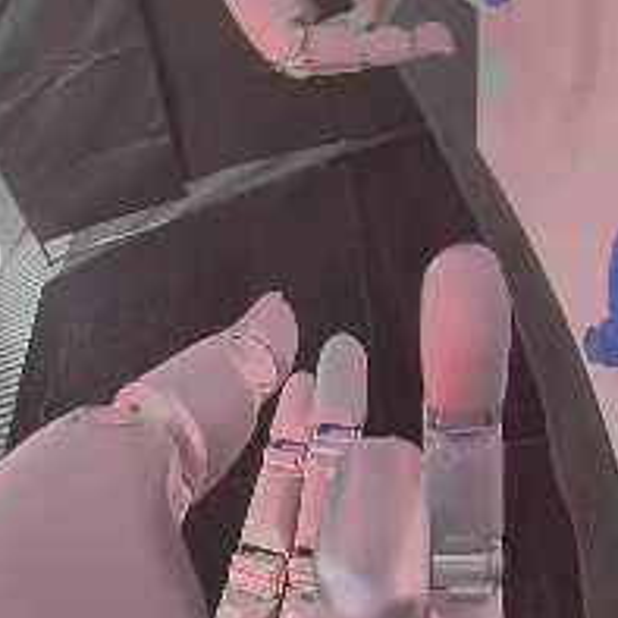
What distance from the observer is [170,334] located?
3.440 ft

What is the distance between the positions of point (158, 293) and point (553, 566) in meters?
1.060

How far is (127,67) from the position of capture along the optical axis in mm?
1037

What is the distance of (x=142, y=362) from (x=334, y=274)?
1.638 ft

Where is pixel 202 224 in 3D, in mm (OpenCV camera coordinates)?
(-306, -210, 1269)

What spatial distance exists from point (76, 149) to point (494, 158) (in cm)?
116.4

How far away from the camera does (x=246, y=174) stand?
53.54 inches

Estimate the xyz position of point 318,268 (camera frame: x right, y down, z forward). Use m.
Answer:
(0.024, -0.080, 1.070)

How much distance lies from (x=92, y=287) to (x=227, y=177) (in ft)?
1.689

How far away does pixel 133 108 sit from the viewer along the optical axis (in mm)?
1113

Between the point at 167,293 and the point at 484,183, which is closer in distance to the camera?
the point at 484,183

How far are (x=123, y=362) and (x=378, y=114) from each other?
36.21 inches

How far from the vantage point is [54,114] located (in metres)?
1.057

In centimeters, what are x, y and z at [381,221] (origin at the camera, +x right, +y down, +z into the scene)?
(18.6, -18.2, 112.8)

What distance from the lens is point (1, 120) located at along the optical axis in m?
1.003

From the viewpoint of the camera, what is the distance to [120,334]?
1.090m

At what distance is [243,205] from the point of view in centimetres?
127.4

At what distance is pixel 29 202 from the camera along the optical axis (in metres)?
1.201

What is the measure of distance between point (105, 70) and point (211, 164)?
0.399 metres

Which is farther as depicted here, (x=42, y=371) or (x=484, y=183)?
(x=42, y=371)
